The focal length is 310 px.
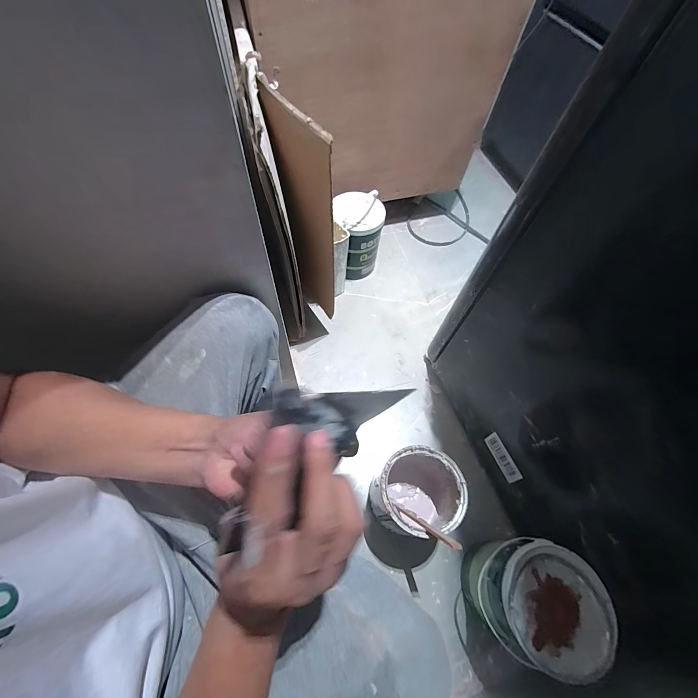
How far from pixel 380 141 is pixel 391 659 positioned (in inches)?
42.45

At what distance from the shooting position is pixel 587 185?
623 mm

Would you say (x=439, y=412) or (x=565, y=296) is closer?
(x=565, y=296)

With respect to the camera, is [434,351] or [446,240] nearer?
[434,351]

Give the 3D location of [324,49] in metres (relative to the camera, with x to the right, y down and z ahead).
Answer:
(-0.053, -0.647, 0.677)

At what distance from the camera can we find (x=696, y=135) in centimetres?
52.2

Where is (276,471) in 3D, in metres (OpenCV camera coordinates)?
(-0.040, 0.067, 0.171)

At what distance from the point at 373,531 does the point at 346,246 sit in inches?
28.22

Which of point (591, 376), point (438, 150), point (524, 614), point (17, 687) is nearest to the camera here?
point (17, 687)

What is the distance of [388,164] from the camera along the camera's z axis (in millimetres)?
962

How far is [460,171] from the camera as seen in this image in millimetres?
1026

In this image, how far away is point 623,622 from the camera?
0.483 metres

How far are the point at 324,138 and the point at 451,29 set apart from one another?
20.71 inches

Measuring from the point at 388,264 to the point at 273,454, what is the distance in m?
0.976

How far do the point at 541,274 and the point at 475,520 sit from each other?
23.68 inches

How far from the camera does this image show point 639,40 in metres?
0.323

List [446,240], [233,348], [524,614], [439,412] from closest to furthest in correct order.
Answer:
1. [233,348]
2. [524,614]
3. [439,412]
4. [446,240]

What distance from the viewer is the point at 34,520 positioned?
0.231m

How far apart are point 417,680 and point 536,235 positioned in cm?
79.0

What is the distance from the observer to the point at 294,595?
0.606 ft

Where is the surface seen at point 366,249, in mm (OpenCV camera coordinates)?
(53, -298, 938)

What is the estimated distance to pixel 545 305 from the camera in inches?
29.97

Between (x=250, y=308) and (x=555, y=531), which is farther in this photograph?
(x=555, y=531)
